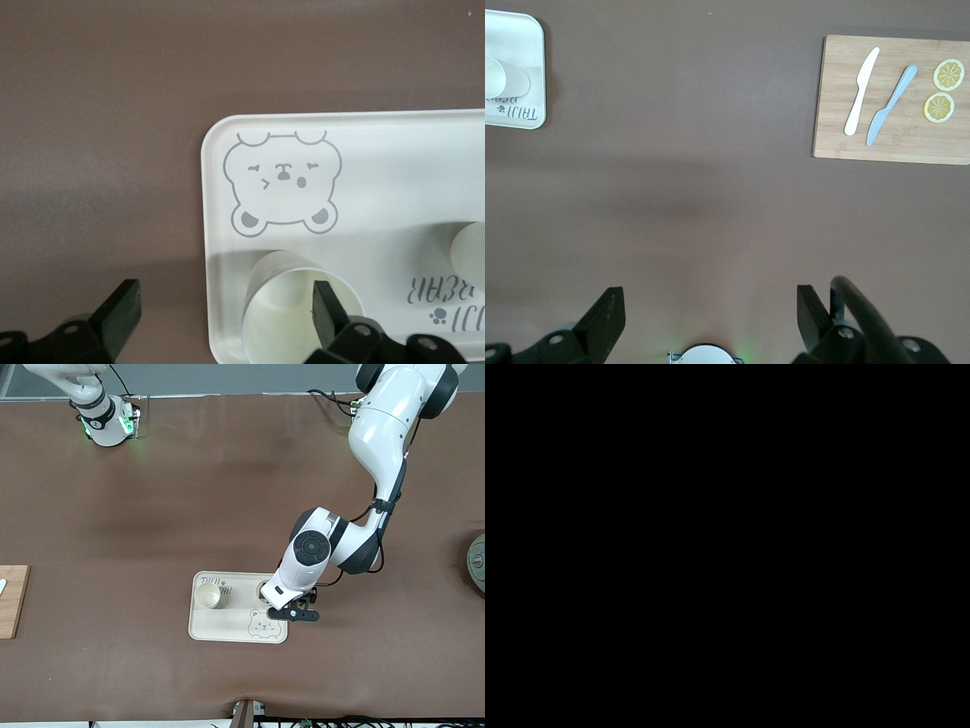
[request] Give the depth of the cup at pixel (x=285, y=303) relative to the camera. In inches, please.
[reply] 10.1 inches
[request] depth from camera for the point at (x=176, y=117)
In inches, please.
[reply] 10.0 inches
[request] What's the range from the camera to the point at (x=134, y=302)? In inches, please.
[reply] 5.6 inches
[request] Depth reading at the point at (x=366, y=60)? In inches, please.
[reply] 10.2 inches
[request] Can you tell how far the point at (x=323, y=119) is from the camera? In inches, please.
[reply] 10.0 inches
